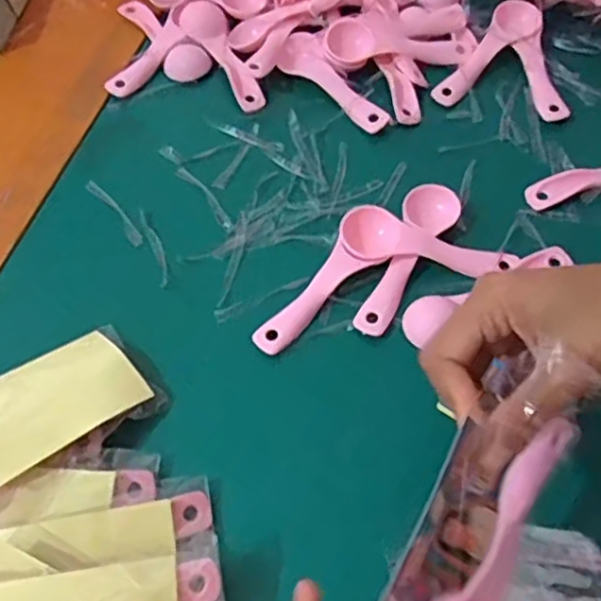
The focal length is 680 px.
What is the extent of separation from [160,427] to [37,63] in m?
0.325

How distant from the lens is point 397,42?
502 mm

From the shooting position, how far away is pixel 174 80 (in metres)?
0.524

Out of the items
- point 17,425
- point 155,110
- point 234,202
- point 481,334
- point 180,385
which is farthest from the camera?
point 155,110

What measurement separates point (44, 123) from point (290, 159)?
18.3cm

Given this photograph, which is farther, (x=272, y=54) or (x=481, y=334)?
(x=272, y=54)

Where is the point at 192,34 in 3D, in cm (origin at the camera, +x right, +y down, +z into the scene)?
(-8.4, -20.9, 53.2)

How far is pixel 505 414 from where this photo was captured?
27.0 centimetres

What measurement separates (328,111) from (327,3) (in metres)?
0.096

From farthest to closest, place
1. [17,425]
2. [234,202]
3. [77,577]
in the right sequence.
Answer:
1. [234,202]
2. [17,425]
3. [77,577]

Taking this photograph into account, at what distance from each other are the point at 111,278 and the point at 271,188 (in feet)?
0.398

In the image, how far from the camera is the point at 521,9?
1.651ft

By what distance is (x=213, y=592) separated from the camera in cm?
32.3

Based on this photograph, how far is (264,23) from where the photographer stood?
532mm

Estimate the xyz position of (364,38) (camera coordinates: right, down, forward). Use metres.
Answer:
(0.048, -0.199, 0.507)

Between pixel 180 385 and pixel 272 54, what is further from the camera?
pixel 272 54

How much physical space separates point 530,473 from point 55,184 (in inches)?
14.28

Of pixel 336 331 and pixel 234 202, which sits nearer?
pixel 336 331

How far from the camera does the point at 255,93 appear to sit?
1.660 feet

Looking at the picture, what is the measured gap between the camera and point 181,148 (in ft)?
1.605

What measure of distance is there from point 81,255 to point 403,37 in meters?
0.283

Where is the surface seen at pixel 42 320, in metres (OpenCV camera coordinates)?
(-0.159, 0.012, 0.431)

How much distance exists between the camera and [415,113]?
1.596 feet
